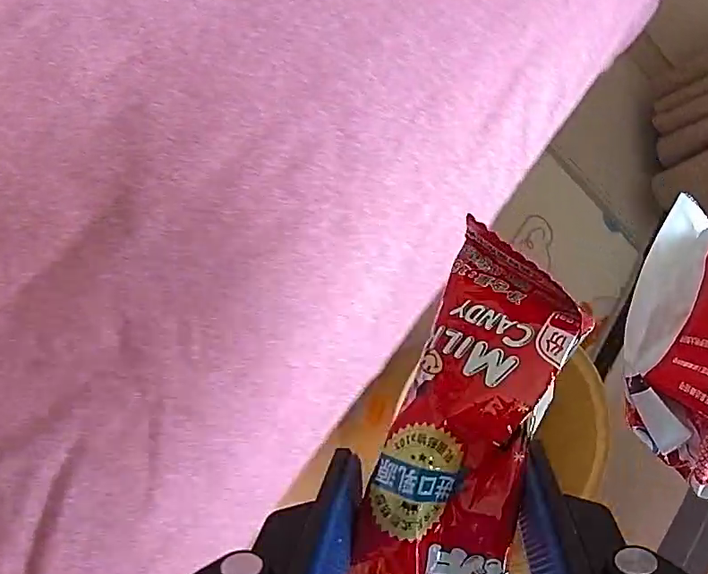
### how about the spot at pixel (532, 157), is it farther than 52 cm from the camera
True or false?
False

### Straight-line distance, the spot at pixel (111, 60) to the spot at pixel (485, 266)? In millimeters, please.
Approx. 225 mm

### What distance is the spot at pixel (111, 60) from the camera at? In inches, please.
Approx. 9.5 in

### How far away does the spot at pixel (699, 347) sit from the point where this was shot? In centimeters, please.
Approx. 13.1 cm

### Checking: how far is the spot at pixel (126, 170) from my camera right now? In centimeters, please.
Approx. 23.8 cm

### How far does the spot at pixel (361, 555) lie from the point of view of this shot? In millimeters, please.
Approx. 102 mm

